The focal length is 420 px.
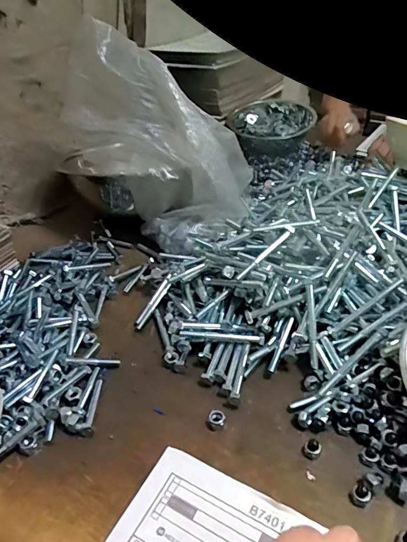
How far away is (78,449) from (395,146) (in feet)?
2.15

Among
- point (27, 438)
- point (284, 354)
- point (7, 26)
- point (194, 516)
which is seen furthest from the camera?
point (7, 26)

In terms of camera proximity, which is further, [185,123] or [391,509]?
[185,123]

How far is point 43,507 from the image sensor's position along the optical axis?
1.286 feet

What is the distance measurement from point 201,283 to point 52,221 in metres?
0.46

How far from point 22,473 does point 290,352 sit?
1.049ft

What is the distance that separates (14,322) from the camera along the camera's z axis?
1.883 ft

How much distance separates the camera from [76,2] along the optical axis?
91.3cm

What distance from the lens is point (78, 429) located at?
45.3 centimetres

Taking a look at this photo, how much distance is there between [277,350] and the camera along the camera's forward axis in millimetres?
517

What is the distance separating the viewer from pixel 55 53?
2.956ft

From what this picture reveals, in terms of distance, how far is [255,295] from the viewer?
0.55 m

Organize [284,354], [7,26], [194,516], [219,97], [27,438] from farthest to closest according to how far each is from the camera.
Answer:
[219,97], [7,26], [284,354], [27,438], [194,516]

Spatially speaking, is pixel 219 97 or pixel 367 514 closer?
pixel 367 514

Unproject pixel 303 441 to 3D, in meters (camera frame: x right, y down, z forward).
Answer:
(0.104, 0.178, 0.441)

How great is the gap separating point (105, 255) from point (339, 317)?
417 mm

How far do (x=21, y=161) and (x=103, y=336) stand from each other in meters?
0.50

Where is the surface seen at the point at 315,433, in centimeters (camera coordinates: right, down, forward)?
(11.8, 17.1, 44.4)

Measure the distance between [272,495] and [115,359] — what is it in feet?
0.82

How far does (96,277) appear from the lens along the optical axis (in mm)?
670

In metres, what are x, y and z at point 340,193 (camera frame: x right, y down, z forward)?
(0.231, -0.132, 0.712)

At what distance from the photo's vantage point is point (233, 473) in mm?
412

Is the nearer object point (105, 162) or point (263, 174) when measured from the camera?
point (105, 162)
